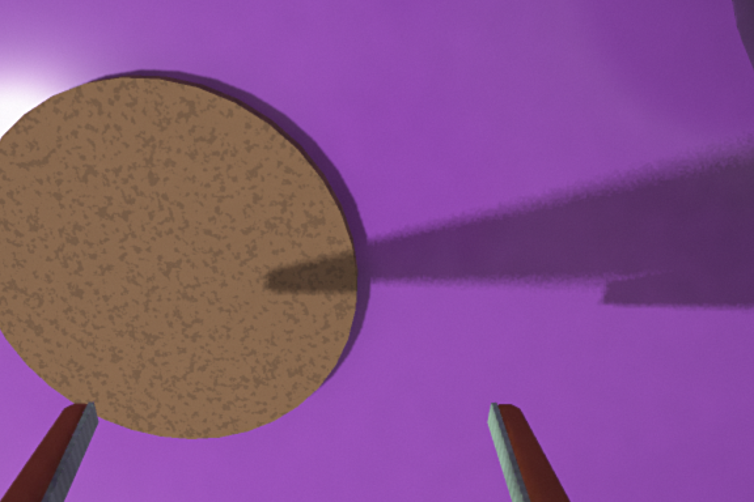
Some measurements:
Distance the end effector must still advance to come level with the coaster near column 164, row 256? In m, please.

0.039 m

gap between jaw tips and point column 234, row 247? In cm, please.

4.3 cm

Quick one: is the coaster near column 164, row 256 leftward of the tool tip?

yes

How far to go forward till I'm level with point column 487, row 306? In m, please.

0.034 m

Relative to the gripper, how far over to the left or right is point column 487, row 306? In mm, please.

right: 42 mm

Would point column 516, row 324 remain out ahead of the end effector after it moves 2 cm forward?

yes

